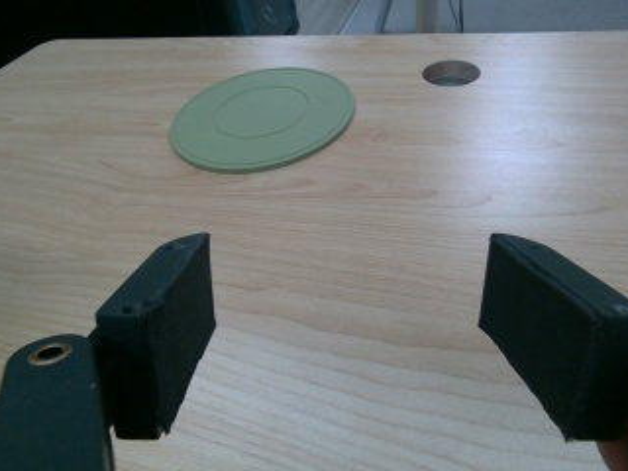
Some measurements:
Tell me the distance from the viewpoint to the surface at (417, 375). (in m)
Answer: 0.195 metres
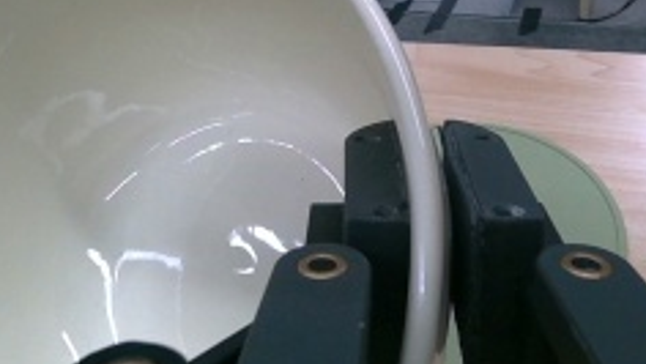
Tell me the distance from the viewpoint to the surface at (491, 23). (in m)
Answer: 1.563 metres
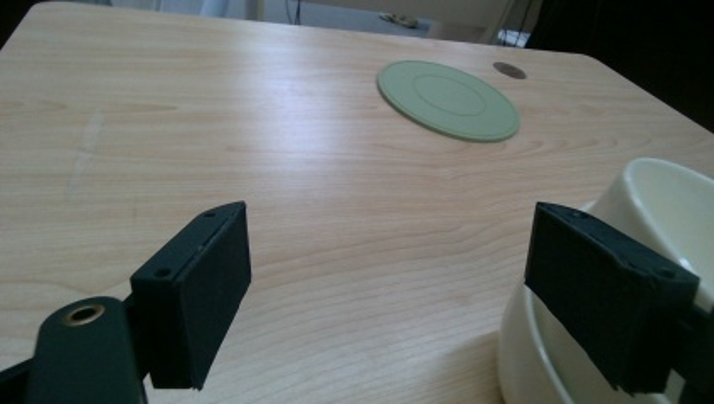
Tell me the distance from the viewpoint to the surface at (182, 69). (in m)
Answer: 0.326 metres
